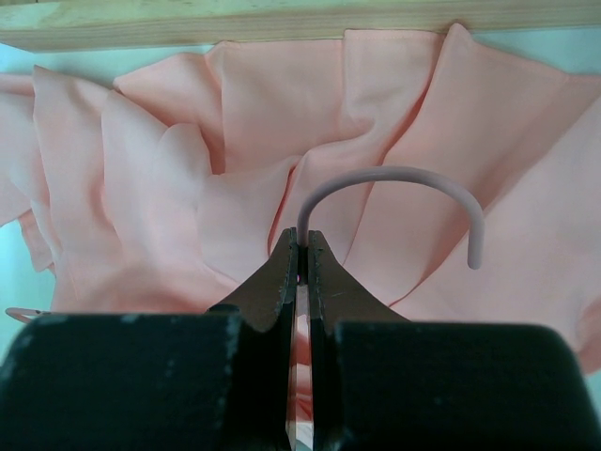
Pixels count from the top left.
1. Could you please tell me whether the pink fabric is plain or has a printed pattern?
The pink fabric is plain, with no printed pattern.
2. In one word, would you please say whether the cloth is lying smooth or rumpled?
Rumpled
3. How far into the scene is point (290, 215), counting from the camera? A rough figure will do.
approx. 242mm
4. Report the depth value at point (204, 232). A rough figure will do.
approx. 231mm
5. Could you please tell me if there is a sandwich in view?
No, there isn't.
6. Of the two, point (52, 187) and the hook located at (302, 235), which one is farther back?
point (52, 187)
